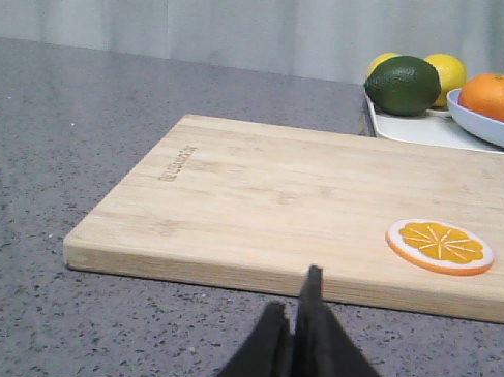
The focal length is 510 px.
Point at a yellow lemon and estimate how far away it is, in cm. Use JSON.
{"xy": [451, 69], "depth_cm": 63.3}
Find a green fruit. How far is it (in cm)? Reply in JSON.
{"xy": [403, 87], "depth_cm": 57.1}
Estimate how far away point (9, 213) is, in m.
0.300
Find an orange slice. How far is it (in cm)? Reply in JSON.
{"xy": [440, 247], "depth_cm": 27.9}
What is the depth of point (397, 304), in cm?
25.5
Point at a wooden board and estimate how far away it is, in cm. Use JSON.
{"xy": [235, 203], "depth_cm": 30.8}
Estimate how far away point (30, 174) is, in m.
0.352
